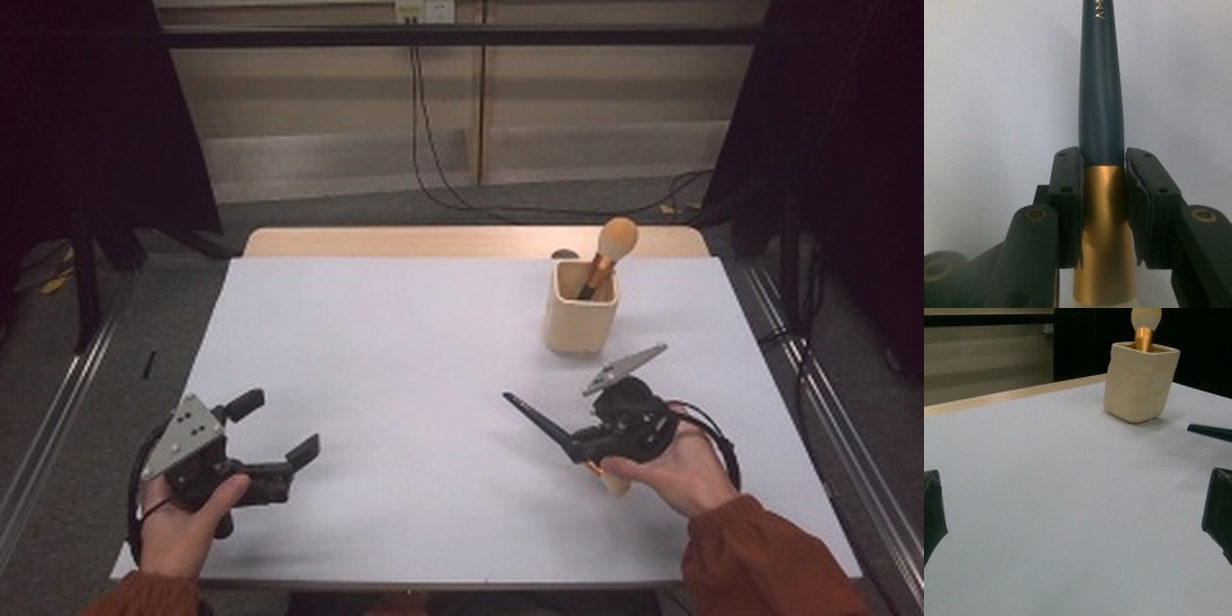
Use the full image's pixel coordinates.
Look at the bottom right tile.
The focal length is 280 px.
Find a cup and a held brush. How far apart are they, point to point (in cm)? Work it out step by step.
Cup: pixel (1142, 380), depth ≈ 39.7 cm
Held brush: pixel (1224, 434), depth ≈ 31.0 cm
Difference in the image plane ≈ 10.6 cm
Depth difference = 39.7 - 31.0 = 8.7 cm
Straight-line distance = sqrt(difference in the image plane^2 + depth difference^2) = sqrt(10.6^2 + 8.7^2) = 13.7 cm
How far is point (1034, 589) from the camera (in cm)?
19.1
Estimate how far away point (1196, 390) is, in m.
0.611
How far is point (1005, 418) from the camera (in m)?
0.429
